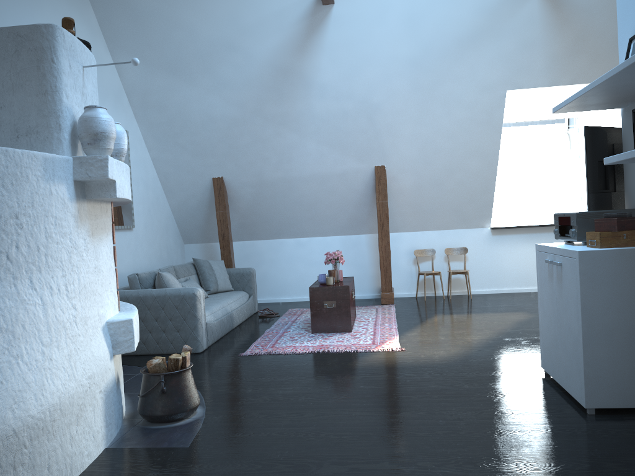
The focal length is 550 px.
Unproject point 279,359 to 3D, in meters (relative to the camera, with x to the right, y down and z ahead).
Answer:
(-0.32, 1.05, 4.74)

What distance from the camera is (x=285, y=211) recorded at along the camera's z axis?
789cm

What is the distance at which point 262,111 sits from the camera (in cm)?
682

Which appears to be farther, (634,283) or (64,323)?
(634,283)

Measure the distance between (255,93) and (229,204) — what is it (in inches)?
71.6

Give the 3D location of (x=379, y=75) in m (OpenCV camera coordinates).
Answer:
(0.73, -1.89, 6.42)

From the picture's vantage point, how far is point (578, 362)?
3144 millimetres

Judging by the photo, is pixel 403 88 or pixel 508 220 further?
pixel 508 220

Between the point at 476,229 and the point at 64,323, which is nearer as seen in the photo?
the point at 64,323

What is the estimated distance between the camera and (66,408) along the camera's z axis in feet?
8.50

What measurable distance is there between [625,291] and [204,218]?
20.0ft

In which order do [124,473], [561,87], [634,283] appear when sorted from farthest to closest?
1. [561,87]
2. [634,283]
3. [124,473]

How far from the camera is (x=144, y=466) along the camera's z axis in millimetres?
2733

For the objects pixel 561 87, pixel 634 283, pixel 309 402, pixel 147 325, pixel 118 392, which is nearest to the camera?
pixel 634 283

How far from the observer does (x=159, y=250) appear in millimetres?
7491

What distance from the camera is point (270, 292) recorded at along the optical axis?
27.3 feet

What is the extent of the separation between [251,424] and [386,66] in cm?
453

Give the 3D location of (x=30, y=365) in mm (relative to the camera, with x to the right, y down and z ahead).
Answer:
(-1282, 569, 2453)

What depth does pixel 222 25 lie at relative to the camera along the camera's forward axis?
611cm

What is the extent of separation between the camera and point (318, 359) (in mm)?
4664

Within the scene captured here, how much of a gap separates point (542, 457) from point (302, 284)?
5.82m

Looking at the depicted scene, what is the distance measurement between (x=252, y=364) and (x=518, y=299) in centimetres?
416

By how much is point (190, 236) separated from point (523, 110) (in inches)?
204
